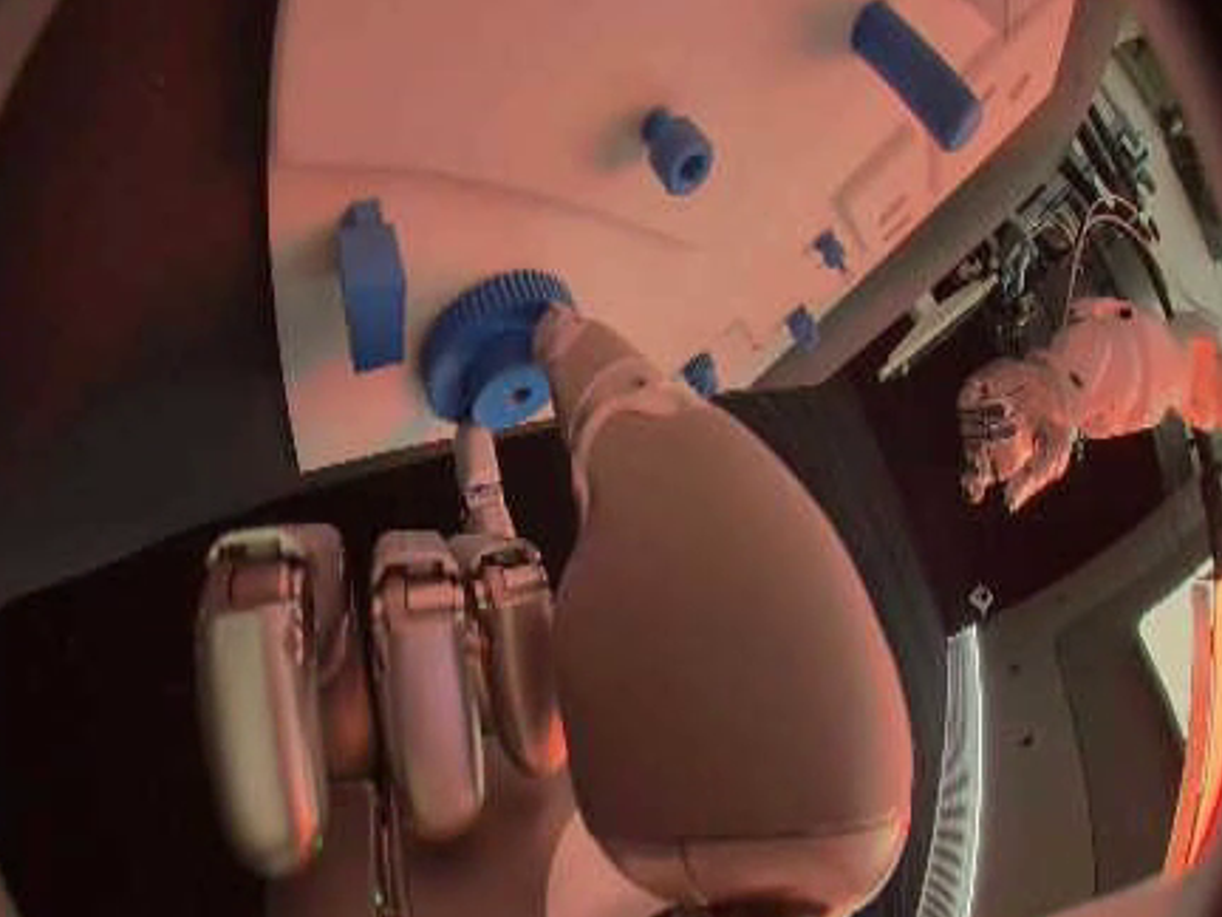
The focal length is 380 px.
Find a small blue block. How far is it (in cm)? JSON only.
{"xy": [369, 256], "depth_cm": 6.3}
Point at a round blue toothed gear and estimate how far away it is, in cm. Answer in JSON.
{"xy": [479, 366], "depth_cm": 11.8}
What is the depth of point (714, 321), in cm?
20.8
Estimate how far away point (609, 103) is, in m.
0.07
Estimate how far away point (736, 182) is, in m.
0.11
